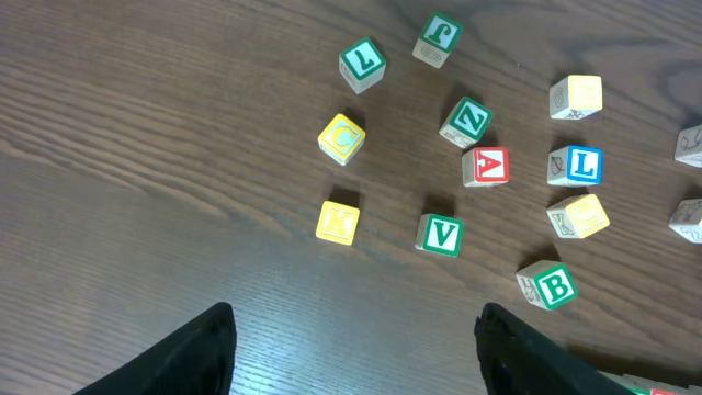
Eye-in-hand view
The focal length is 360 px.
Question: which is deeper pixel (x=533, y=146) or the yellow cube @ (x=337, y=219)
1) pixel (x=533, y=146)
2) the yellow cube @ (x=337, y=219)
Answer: 1)

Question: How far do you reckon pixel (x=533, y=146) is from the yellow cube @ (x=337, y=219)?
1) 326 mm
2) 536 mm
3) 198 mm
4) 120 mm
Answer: 3)

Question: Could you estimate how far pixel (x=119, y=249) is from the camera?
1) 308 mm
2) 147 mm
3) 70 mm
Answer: 1)

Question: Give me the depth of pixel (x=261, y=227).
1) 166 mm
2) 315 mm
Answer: 2)

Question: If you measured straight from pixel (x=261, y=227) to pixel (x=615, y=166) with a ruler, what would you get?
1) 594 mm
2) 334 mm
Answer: 2)

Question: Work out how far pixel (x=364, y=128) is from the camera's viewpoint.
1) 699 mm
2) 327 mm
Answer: 2)

